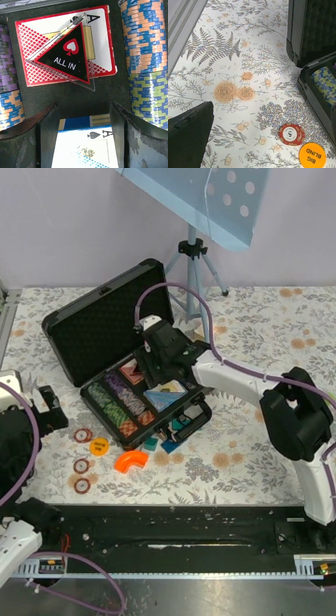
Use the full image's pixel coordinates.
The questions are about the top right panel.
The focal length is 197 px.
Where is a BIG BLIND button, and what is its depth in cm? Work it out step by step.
Location: (312, 156)
Endpoints: (299, 156), (326, 156)
Size in pixels = 326 − 299 = 27 px
Real size ≈ 4.9 cm
Distance from the camera = focal length × real size ÷ size in pixels = 197 × 4.9 ÷ 27 = 35.8 cm
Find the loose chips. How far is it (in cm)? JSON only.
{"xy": [291, 134], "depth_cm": 36.4}
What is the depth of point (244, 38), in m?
0.451
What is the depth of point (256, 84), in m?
0.406
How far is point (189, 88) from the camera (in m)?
0.392
